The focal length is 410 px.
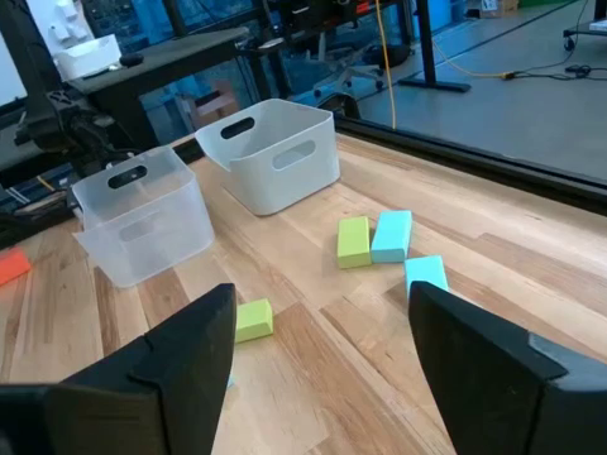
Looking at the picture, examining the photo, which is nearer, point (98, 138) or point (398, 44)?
point (98, 138)

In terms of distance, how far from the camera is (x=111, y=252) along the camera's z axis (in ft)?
1.377

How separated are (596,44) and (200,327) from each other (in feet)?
13.140

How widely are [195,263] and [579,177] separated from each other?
38.5 centimetres

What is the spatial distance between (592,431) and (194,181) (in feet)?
1.378

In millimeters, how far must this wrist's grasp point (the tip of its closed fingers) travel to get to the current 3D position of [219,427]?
209

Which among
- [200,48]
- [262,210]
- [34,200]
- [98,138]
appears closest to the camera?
[262,210]

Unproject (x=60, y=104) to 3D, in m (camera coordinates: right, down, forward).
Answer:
(-0.367, -0.185, 0.600)

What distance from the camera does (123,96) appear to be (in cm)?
100.0

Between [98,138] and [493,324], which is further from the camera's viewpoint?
[98,138]

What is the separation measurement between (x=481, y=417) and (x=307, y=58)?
365.8cm

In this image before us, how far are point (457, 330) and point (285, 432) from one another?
210mm

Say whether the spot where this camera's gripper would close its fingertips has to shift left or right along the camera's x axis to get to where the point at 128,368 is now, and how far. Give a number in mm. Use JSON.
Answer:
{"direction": "left", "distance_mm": 33}

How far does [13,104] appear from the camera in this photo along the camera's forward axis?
243.5cm

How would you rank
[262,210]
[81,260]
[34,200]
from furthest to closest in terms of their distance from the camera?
[34,200] → [81,260] → [262,210]

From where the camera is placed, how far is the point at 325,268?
0.384 m

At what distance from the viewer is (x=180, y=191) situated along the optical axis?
1.393 feet

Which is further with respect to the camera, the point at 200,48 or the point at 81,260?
the point at 200,48

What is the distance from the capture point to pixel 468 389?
3.13 inches

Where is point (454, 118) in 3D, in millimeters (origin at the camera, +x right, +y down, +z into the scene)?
(999, -726, 2754)

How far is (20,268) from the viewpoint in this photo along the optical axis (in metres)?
0.546

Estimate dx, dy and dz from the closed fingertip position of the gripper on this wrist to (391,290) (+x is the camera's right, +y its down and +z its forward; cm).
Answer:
(6.5, 3.3, 23.0)

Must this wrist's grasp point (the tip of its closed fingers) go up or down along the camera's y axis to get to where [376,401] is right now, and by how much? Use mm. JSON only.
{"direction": "down", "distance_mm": 91}

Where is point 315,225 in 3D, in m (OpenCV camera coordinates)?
(0.013, -0.002, 0.452)

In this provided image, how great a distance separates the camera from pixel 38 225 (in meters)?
0.663

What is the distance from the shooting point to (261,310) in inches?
13.32

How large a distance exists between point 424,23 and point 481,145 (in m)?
1.468
